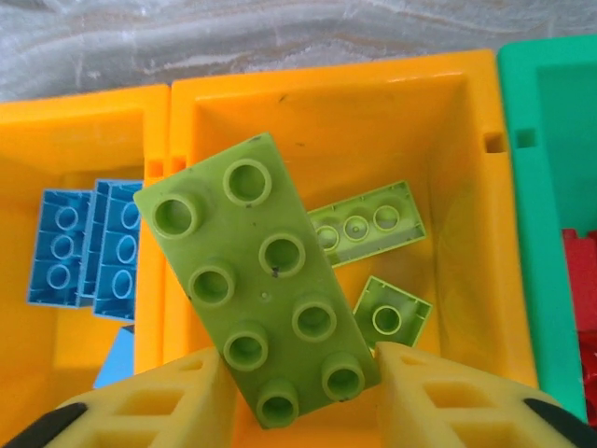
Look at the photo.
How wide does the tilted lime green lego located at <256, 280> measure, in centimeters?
3.1 cm
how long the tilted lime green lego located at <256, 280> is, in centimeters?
6.3 cm
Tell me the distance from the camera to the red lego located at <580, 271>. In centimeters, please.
14.9 cm
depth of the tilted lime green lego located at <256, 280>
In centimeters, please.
8.1 cm
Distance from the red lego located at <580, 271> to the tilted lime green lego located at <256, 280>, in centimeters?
14.3 cm
